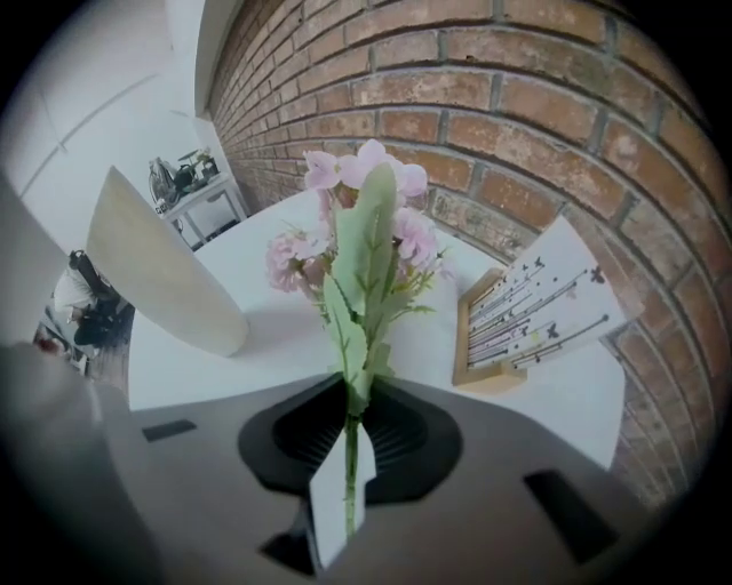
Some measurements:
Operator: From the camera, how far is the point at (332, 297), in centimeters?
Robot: I'd estimate 9.8 cm.
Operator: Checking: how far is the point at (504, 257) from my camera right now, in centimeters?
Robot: Depth: 21.3 cm.
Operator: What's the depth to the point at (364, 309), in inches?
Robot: About 3.8 in from the camera.
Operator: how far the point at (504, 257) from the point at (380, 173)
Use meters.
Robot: Approximately 0.247 m.
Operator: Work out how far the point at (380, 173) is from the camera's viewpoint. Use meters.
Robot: Close to 0.082 m.
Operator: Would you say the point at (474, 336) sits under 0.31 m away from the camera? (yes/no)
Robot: yes
